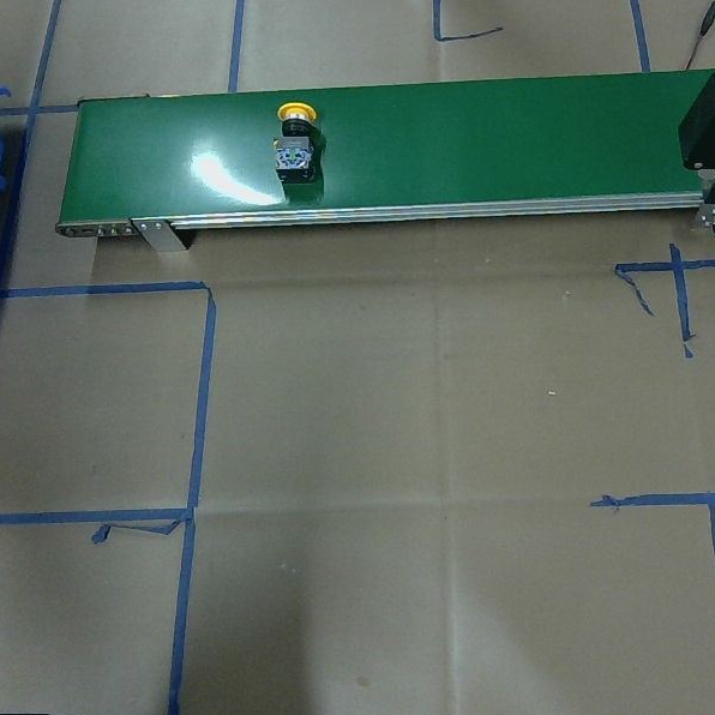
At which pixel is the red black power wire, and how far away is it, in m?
(710, 16), 1.001 m
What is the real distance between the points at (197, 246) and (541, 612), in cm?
51.3
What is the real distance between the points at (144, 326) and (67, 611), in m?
0.280
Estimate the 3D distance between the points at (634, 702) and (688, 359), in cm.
31.8
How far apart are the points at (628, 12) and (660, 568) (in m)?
0.642
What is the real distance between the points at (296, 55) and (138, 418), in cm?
46.9
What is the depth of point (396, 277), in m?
0.889
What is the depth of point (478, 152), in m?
0.865
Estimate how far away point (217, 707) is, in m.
0.725
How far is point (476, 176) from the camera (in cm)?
85.5
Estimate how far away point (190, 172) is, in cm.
87.4
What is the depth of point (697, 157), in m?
0.482
